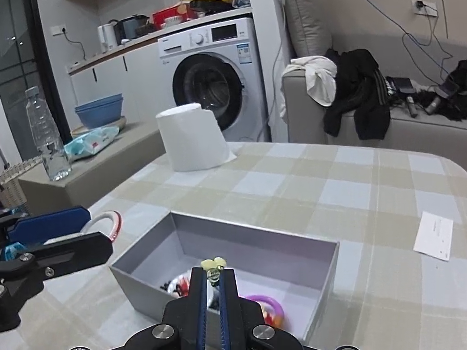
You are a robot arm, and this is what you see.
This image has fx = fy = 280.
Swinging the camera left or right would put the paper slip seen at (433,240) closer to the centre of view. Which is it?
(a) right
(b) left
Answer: a
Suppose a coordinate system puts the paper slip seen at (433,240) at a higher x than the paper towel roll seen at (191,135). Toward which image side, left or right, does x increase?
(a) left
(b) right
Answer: b
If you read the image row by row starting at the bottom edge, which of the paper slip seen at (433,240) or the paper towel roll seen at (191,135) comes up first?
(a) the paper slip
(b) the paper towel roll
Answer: a
